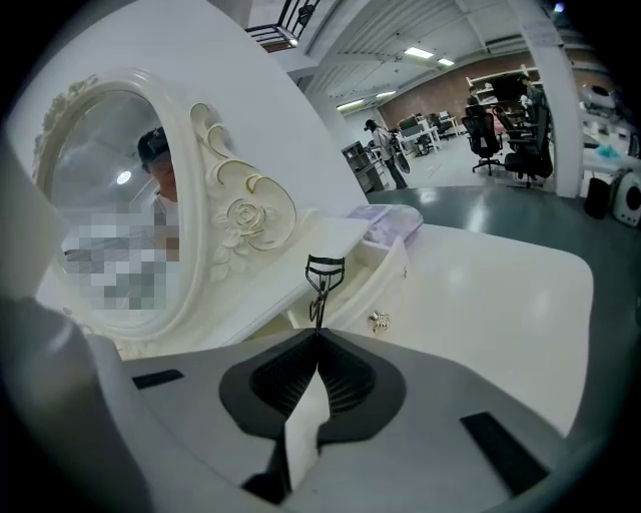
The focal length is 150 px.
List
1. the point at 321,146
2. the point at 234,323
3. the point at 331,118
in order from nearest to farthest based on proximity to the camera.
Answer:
the point at 234,323, the point at 321,146, the point at 331,118

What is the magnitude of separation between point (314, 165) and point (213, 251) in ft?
0.89

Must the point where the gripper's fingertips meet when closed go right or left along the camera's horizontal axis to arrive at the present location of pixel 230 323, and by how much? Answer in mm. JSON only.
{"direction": "left", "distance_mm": 133}

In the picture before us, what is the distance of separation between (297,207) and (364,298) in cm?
21.5

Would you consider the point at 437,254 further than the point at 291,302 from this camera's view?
Yes

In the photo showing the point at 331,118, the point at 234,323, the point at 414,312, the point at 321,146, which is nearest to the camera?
the point at 414,312

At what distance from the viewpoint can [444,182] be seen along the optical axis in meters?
2.14

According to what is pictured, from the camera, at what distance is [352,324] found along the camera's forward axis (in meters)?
0.14

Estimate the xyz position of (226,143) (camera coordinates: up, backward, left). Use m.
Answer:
(0.193, -0.203, 0.161)

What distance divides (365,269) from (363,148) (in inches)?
153.38

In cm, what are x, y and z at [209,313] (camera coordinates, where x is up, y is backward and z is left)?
(-11.9, -25.8, 22.4)

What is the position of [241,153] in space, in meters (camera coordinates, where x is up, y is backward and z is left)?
(0.178, -0.220, 0.137)

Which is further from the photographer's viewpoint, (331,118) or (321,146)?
(331,118)

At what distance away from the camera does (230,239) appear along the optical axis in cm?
24.8

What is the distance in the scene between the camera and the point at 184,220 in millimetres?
198

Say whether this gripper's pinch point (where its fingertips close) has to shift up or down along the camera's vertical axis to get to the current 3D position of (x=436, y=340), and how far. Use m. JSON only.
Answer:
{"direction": "down", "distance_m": 0.039}

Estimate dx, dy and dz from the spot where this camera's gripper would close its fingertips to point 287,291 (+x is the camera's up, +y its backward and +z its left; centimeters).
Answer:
(0.7, -8.0, 3.3)

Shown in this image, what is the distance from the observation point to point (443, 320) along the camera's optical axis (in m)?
0.14

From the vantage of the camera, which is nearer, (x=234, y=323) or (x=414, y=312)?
(x=414, y=312)

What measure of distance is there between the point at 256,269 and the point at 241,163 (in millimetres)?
194

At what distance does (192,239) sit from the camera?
0.688ft

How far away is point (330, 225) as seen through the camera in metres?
0.27

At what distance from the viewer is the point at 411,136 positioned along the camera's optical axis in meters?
3.31

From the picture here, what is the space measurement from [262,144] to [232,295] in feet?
0.97

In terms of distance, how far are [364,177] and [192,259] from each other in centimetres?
393.5

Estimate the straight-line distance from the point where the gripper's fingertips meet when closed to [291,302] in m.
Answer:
0.08

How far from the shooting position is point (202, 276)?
23.4 centimetres
